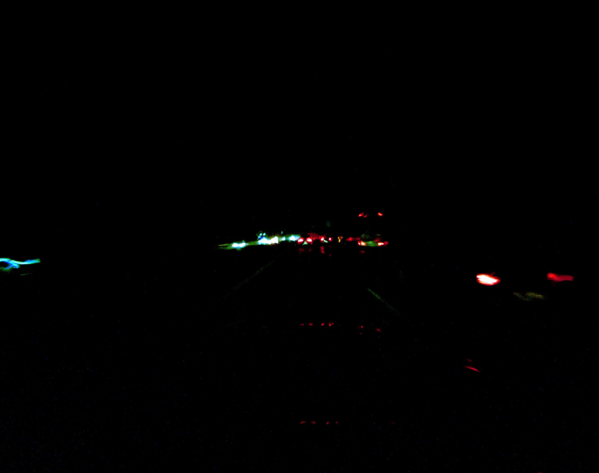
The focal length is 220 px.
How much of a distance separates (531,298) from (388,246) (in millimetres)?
22697

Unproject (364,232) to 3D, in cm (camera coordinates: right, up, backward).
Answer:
(675, 26, -2497)

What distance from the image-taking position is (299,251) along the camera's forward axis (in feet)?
97.8

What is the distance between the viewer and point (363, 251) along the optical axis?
81.6ft

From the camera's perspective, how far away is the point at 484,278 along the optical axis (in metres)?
3.64

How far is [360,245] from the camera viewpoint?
82.3ft

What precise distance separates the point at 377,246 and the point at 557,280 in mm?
22702

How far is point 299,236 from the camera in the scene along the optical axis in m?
30.2

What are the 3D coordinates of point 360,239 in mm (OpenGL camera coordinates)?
(6374, -442, -25193)

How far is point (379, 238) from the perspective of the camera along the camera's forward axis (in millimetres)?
24988

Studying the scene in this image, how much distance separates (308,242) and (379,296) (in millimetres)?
24233

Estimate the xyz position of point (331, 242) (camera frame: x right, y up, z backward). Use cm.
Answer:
(498, -135, -3955)

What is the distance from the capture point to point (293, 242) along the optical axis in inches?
1178

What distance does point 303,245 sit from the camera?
98.2 ft

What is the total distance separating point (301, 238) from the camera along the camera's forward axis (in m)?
30.0
